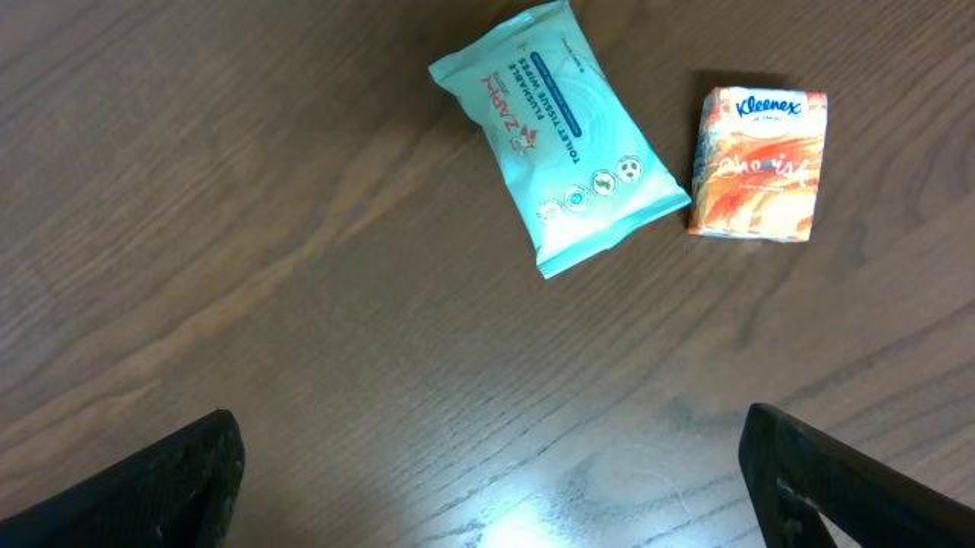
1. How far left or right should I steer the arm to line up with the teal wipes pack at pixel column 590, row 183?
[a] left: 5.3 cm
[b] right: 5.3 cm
[b] right: 5.3 cm
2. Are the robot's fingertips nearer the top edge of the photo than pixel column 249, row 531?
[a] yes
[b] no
[a] yes
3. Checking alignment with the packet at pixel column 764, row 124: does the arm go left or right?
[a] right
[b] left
[a] right
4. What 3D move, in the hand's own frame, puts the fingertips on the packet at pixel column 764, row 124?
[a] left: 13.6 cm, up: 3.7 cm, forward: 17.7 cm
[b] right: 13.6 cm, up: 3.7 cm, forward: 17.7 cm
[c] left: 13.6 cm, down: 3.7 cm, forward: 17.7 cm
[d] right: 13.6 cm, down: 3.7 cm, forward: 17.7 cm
[b] right: 13.6 cm, up: 3.7 cm, forward: 17.7 cm
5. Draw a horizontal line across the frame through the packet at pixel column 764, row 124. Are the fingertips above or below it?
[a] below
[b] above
[a] below
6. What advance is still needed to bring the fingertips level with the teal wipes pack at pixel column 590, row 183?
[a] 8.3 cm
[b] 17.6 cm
[b] 17.6 cm
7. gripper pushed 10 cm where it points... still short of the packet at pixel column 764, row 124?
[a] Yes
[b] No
[a] Yes
